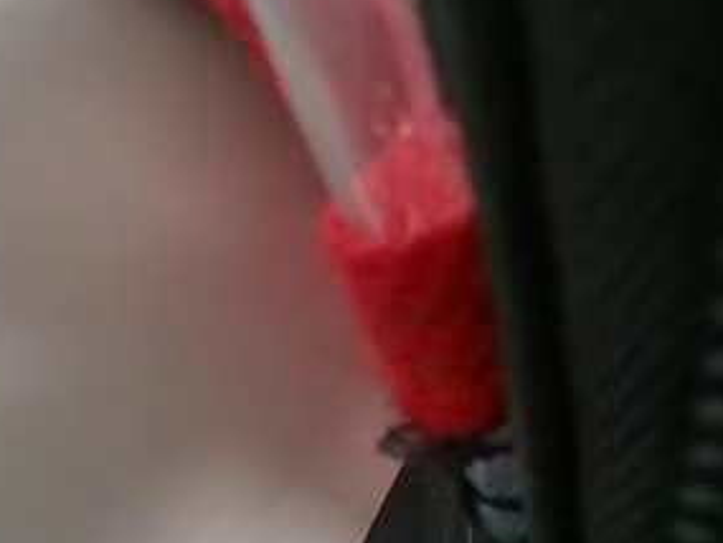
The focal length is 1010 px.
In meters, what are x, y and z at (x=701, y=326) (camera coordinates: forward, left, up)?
(0.040, -0.014, -0.002)

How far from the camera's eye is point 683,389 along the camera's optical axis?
0.042 metres

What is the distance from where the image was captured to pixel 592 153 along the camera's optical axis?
4.0 centimetres

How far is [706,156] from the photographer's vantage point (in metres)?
0.037

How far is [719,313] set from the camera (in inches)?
1.56

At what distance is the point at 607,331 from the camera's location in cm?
4.4

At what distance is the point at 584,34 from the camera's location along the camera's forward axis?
0.038m

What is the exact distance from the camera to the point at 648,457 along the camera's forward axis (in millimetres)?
46

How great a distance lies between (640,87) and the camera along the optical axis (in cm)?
3.7

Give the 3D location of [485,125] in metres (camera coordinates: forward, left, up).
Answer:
(0.046, -0.006, 0.007)

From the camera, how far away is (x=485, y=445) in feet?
0.263

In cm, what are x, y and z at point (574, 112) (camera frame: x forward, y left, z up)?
(4.0, -0.9, 0.6)
